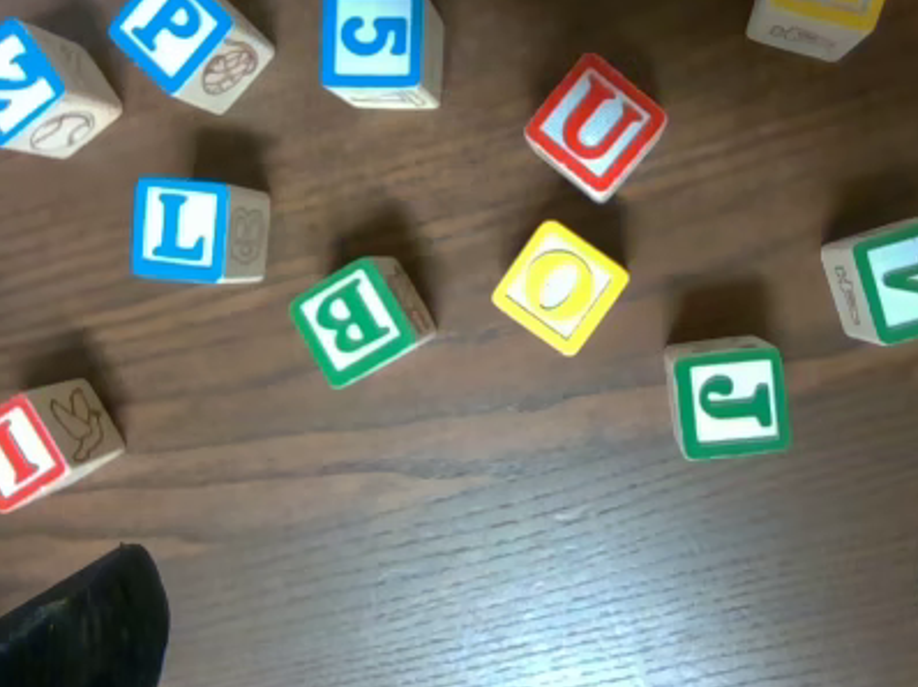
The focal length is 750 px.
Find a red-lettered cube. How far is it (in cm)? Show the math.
Location: (596, 127)
Opposite edges: (559, 172), (631, 85)
Apparent size = √((631 − 559)² + (172 − 85)²) = 113 px
Physical size ≈ 3.2 cm
Distance from the camera = focal length × physical size ÷ apparent size = 750 × 3.2 ÷ 113 = 21.2 cm
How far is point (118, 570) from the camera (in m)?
0.088
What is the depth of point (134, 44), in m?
0.223
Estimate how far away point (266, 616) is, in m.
0.264
